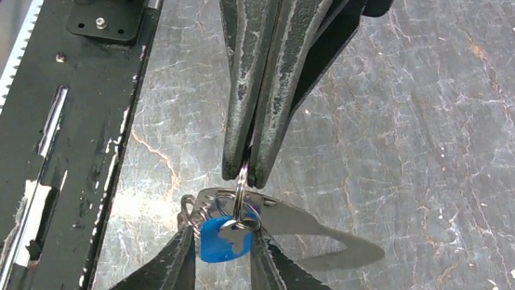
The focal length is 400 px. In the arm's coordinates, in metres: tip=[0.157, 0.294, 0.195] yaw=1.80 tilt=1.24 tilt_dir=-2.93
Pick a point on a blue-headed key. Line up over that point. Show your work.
Blue-headed key: at (220, 241)
Spot straight below the gripper: (222, 234)
Offset right in the image ≈ -0.001 m
Offset up in the image ≈ -0.005 m
Image right, in the arm's axes = (cos(yaw), sin(yaw)) = (cos(1.80), sin(1.80)) = (-0.227, 0.974)
Image up, in the arm's axes = (-sin(yaw), cos(yaw)) = (-0.974, -0.227)
Move = offset right · image right + offset up · image up = -0.001 · (-0.227, 0.974) + (-0.005) · (-0.974, -0.227) = (0.005, 0.000) m
Target = tip + move = (0.157, 0.294) + (0.005, 0.000) = (0.162, 0.294) m
Distance to move = √(0.005² + 0.000²) = 0.005 m
Lined up before moving (within 0.02 m)? 0.005 < 0.02, so yes
